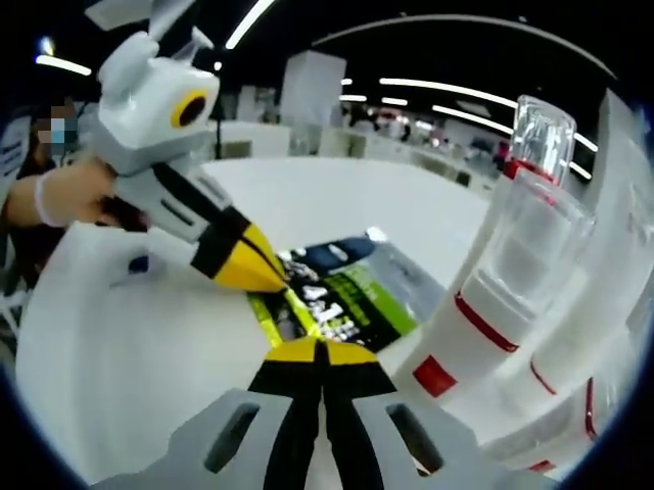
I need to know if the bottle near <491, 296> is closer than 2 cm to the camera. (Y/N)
N
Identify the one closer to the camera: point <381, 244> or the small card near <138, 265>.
Looking at point <381, 244> and the small card near <138, 265>, the camera sits closer to the small card near <138, 265>.
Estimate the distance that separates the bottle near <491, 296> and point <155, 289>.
Point <155, 289> lies at a distance from the bottle near <491, 296> of about 19.9 cm.
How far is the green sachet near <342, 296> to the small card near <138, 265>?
The green sachet near <342, 296> and the small card near <138, 265> sit about 18.8 cm from each other.
